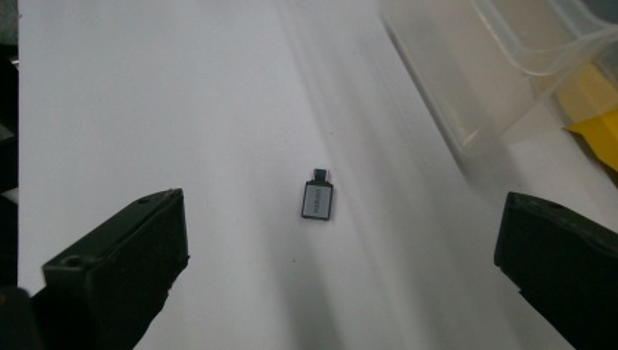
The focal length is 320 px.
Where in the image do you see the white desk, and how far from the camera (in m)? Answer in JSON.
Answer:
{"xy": [146, 110], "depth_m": 0.188}

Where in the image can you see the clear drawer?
[503, 80]

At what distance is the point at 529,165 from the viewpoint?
0.17 meters

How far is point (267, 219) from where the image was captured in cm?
16.5

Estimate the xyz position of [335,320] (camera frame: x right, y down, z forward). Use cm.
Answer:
(1.3, 6.8, 14.8)

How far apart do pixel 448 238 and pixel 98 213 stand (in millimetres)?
183

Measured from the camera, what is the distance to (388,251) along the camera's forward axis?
15.8 centimetres

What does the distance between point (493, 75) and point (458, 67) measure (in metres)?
0.02

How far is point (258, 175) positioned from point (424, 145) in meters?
0.09

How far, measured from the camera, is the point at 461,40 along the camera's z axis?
202 mm

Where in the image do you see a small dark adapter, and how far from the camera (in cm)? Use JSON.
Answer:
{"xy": [317, 199], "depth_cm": 16.2}

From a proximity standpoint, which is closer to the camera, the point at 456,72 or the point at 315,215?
the point at 315,215

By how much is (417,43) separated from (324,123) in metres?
0.08

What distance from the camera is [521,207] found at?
8.2 cm

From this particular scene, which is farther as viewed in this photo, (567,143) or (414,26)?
(414,26)

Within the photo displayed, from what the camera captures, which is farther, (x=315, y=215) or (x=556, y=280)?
(x=315, y=215)

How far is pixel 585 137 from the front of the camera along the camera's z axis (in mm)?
167

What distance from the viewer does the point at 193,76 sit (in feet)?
0.64

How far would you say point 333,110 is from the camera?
0.611 ft

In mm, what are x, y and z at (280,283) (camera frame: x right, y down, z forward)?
(-14, 53, 154)
